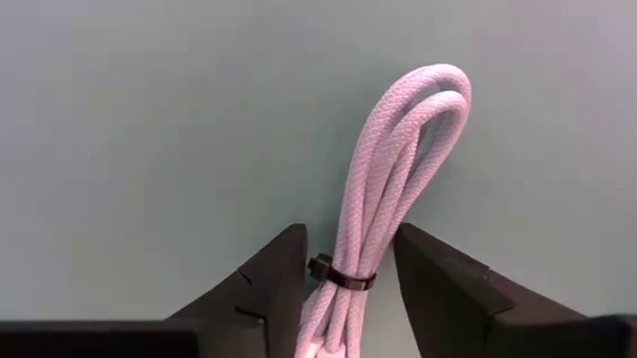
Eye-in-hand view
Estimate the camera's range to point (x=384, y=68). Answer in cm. Its depth is about 9.8 centimeters.
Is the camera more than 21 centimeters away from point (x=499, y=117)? No.
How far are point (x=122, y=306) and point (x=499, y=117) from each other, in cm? I'd say 12.7 centimeters.
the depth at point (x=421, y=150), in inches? 3.8 inches from the camera.
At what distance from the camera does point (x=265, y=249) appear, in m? Maybe 0.085 meters.
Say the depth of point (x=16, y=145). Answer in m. I'd estimate 0.101 meters.
